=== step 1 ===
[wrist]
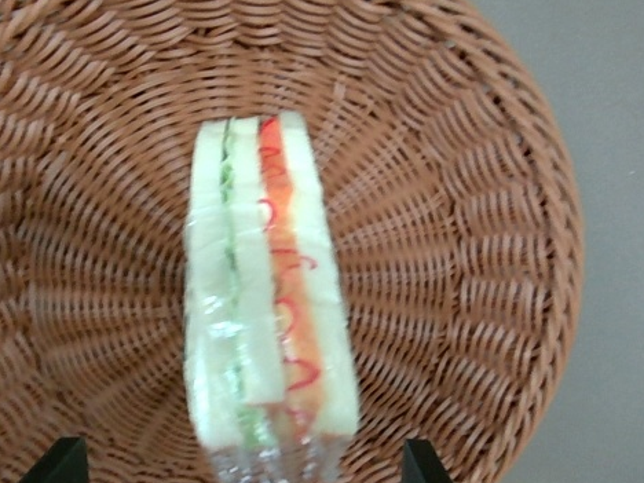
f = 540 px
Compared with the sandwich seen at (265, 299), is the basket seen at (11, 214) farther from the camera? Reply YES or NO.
YES

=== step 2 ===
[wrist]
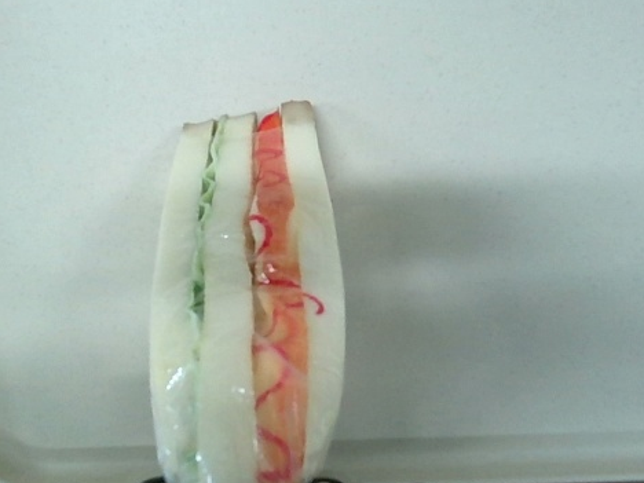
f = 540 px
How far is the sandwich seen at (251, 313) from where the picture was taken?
Roughly 130 millimeters from the viewpoint.

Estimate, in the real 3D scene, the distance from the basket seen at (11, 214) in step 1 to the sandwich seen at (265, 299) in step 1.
Roughly 150 millimeters in a straight line.

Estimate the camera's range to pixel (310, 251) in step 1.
The camera is 189 millimeters from pixel (310, 251) in step 1.

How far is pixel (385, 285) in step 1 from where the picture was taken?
Roughly 268 millimeters.

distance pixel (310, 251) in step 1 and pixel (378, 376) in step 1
It comes to 113 millimeters.

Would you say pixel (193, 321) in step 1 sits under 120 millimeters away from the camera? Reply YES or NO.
NO

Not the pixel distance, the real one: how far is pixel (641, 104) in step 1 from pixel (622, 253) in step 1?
76 millimeters or so.

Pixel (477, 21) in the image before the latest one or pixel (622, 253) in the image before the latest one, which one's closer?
That's pixel (477, 21) in the image before the latest one.

